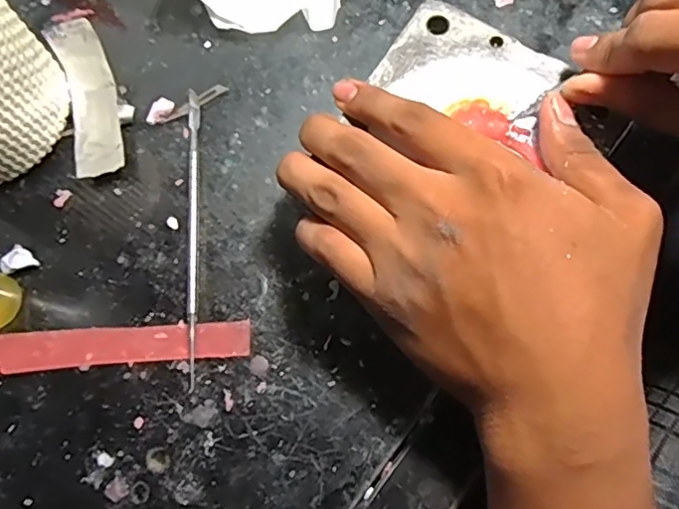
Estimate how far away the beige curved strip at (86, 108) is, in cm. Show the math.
Edge pixels: (70, 20), (106, 175)
Physical span ≈ 8.5 cm
Apparent span = √((106 − 70)² + (175 − 20)²) = 159 px
Focal length ≈ 580 px
Distance from the camera = focal length × physical span ÷ apparent span = 580 × 8.5 ÷ 159 = 31.0 cm
